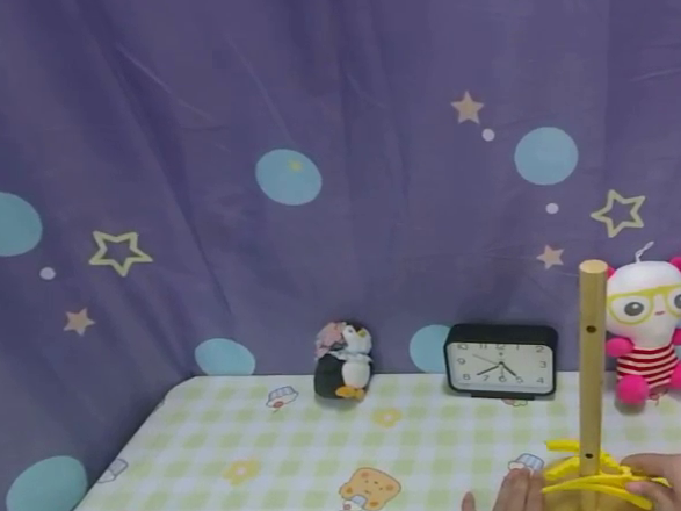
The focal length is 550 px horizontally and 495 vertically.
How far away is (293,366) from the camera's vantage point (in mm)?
860

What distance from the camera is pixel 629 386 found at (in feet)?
2.004

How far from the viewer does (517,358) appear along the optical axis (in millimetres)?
669

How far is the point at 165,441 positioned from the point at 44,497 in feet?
0.438

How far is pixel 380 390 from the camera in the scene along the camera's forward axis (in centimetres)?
75.8

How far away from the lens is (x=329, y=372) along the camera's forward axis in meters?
0.740

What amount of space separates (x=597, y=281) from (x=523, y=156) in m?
0.310

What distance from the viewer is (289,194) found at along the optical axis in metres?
0.717

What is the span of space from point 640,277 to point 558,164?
0.177m

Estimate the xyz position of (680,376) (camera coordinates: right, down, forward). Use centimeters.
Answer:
(41.2, 16.2, 59.5)

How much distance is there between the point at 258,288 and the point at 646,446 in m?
0.551

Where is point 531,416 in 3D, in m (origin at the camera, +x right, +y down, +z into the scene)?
(0.229, 0.221, 0.641)

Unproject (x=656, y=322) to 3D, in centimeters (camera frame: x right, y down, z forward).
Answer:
(36.6, 8.2, 58.3)

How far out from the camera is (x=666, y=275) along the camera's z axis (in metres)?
0.590

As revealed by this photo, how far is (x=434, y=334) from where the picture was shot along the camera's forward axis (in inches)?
30.23

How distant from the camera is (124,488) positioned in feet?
2.371

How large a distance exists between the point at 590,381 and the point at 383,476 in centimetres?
31.9

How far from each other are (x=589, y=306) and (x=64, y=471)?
0.639 metres
